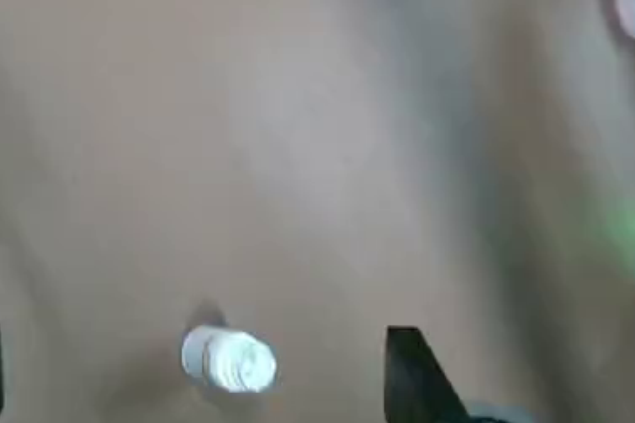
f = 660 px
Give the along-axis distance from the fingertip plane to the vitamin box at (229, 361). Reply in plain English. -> The along-axis distance from the fingertips to the vitamin box at (229, 361) works out to 20.5 centimeters.
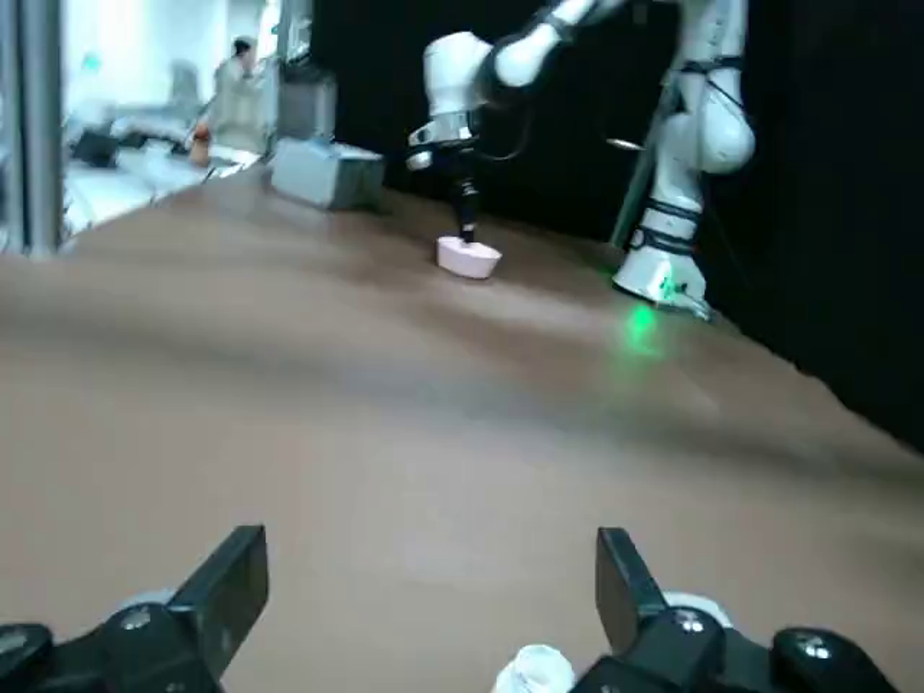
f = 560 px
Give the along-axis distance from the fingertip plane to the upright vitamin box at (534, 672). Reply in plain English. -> The along-axis distance from the fingertips to the upright vitamin box at (534, 672) works out to 6.8 centimeters.
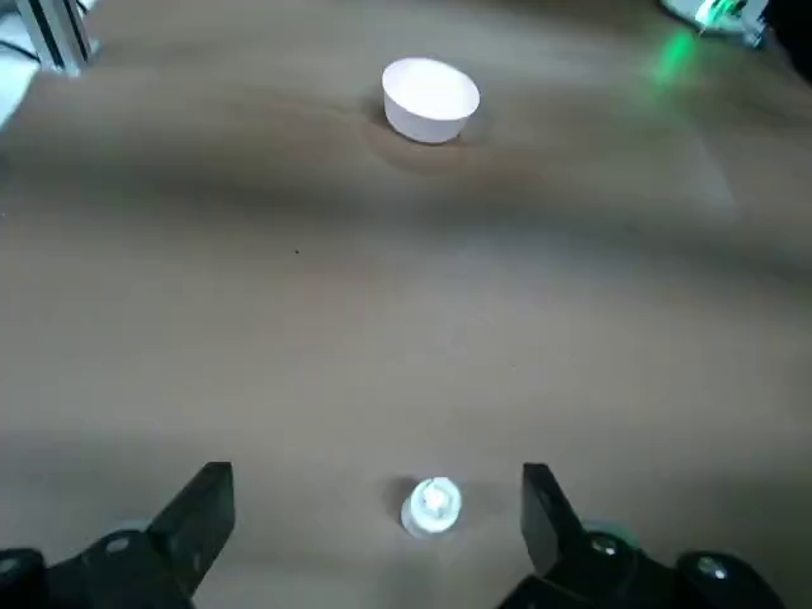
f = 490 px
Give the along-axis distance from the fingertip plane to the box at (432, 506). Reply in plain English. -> The along-axis distance from the fingertips to the box at (432, 506) works out to 15.6 centimeters.
